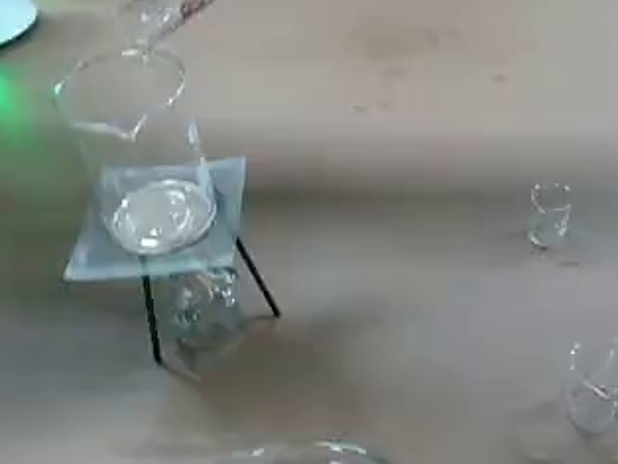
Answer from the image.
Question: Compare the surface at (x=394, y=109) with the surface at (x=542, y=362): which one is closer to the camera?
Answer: surface at (x=542, y=362)

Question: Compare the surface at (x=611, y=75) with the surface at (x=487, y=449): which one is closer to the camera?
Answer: surface at (x=487, y=449)

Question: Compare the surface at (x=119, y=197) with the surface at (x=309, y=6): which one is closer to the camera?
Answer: surface at (x=119, y=197)

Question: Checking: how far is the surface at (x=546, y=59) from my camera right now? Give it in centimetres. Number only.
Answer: 92

